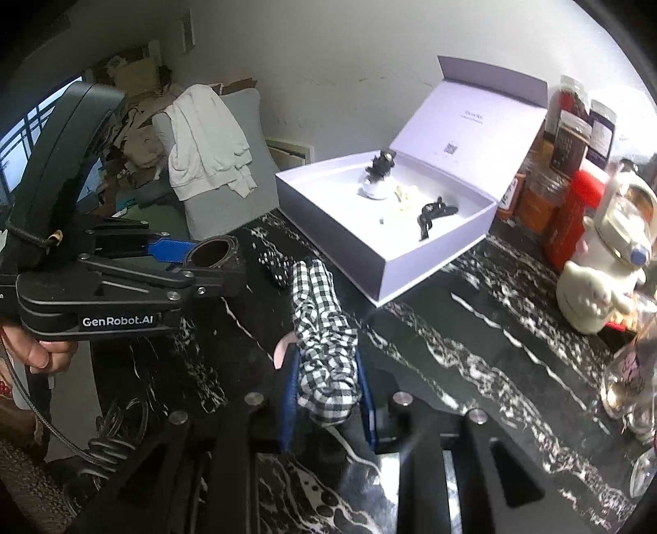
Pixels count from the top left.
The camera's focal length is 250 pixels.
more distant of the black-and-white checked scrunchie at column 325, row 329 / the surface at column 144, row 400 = surface at column 144, row 400
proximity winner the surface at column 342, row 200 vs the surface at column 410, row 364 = surface at column 410, row 364
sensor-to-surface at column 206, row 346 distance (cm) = 21
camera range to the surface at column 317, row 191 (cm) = 38
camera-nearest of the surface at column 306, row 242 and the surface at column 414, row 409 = surface at column 414, row 409
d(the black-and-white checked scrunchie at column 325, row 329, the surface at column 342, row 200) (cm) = 30
